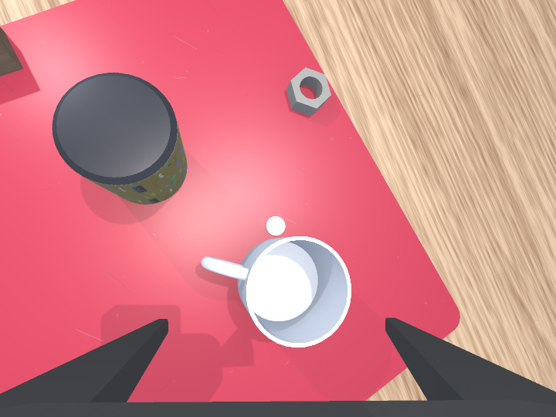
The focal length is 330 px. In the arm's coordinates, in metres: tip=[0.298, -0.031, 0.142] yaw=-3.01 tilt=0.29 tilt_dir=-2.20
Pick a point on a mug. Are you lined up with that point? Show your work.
Mug: at (291, 289)
Going straight down, the gripper lands at: (233, 273)
Offset right in the image ~ 0.056 m
Offset up in the image ~ -0.017 m
Image right, in the arm's axes = (cos(yaw), sin(yaw)) = (cos(-3.01), sin(-3.01)) = (-0.991, -0.131)
Image up, in the arm's axes = (-sin(yaw), cos(yaw)) = (0.131, -0.991)
Move = offset right * image right + offset up * image up = 0.056 * (-0.991, -0.131) + (-0.017) * (0.131, -0.991) = (-0.058, 0.010) m
Target = tip + move = (0.298, -0.031) + (-0.058, 0.010) = (0.240, -0.021) m
Length of the move = sqrt((-0.058)**2 + 0.010**2) = 0.059 m
Lined up (within 0.02 m)? 0.059 >= 0.02, so no
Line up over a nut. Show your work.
Nut: at (314, 84)
Going straight down, the gripper lands at: (233, 273)
Offset right in the image ~ 0.081 m
Offset up in the image ~ 0.196 m
Image right, in the arm's axes = (cos(yaw), sin(yaw)) = (cos(-3.01), sin(-3.01)) = (-0.991, -0.131)
Image up, in the arm's axes = (-sin(yaw), cos(yaw)) = (0.131, -0.991)
Move = offset right * image right + offset up * image up = 0.081 * (-0.991, -0.131) + 0.196 * (0.131, -0.991) = (-0.055, -0.205) m
Target = tip + move = (0.298, -0.031) + (-0.055, -0.205) = (0.243, -0.236) m
Length of the move = sqrt((-0.055)**2 + (-0.205)**2) = 0.212 m
Already lined up (within 0.02 m)? 0.212 >= 0.02, so no
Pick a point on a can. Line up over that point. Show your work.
Can: at (121, 137)
Going straight down, the gripper lands at: (233, 273)
Offset right in the image ~ -0.079 m
Offset up in the image ~ 0.094 m
Image right, in the arm's axes = (cos(yaw), sin(yaw)) = (cos(-3.01), sin(-3.01)) = (-0.991, -0.131)
Image up, in the arm's axes = (-sin(yaw), cos(yaw)) = (0.131, -0.991)
Move = offset right * image right + offset up * image up = -0.079 * (-0.991, -0.131) + 0.094 * (0.131, -0.991) = (0.091, -0.083) m
Target = tip + move = (0.298, -0.031) + (0.091, -0.083) = (0.389, -0.114) m
Length of the move = sqrt(0.091**2 + (-0.083)**2) = 0.123 m
Already lined up (within 0.02 m)? 0.123 >= 0.02, so no
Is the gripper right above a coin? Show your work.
Coin: at (275, 225)
Going straight down, the gripper lands at: (233, 273)
Offset right in the image ~ 0.040 m
Offset up in the image ~ 0.046 m
Image right, in the arm's axes = (cos(yaw), sin(yaw)) = (cos(-3.01), sin(-3.01)) = (-0.991, -0.131)
Image up, in the arm's axes = (-sin(yaw), cos(yaw)) = (0.131, -0.991)
Move = offset right * image right + offset up * image up = 0.040 * (-0.991, -0.131) + 0.046 * (0.131, -0.991) = (-0.034, -0.051) m
Target = tip + move = (0.298, -0.031) + (-0.034, -0.051) = (0.264, -0.082) m
Length of the move = sqrt((-0.034)**2 + (-0.051)**2) = 0.061 m
Lined up (within 0.02 m)? 0.061 >= 0.02, so no
